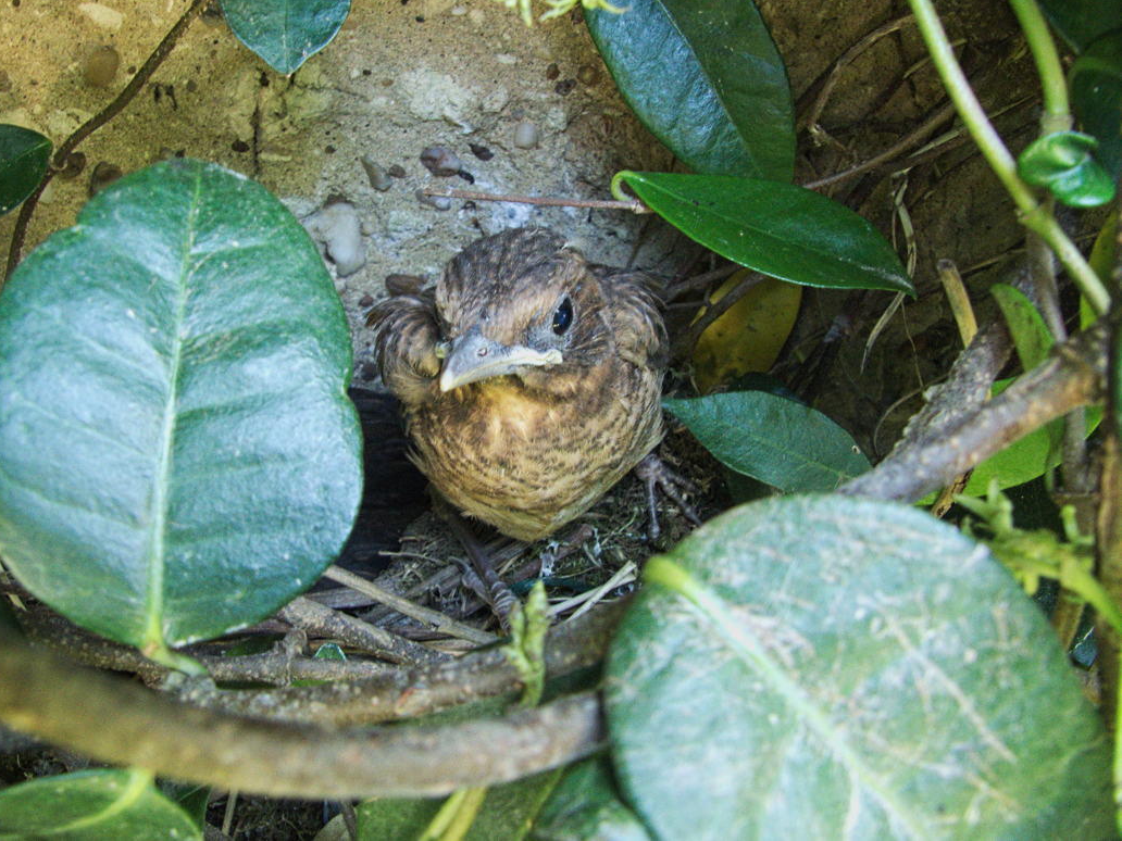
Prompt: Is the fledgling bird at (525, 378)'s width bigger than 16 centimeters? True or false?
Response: False.

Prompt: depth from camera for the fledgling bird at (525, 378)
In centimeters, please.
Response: 44.3 centimeters.

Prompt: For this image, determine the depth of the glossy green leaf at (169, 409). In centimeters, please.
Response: 29.3 centimeters.

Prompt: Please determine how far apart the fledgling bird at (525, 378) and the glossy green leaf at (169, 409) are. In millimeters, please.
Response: 164 millimeters.

